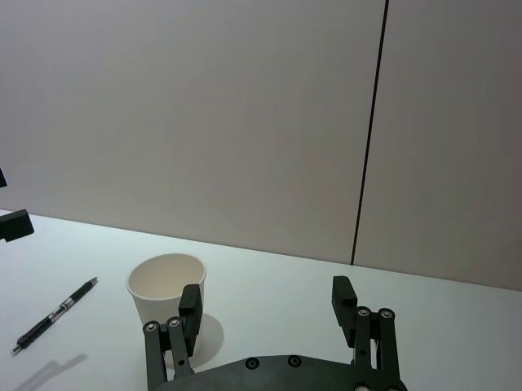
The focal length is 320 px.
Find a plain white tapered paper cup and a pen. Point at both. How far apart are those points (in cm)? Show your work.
Plain white tapered paper cup: at (157, 281), depth ≈ 39.5 cm
Pen: at (28, 338), depth ≈ 41.8 cm
Gap across the image ≈ 19.6 cm
Depth gap = 41.8 − 39.5 = 2.3 cm
Distance = √(gap across the image² + depth gap²) = √(19.6² + 2.3²) = 19.7 cm
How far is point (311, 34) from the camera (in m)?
0.44
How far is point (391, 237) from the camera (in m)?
0.53
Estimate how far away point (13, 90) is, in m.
0.60
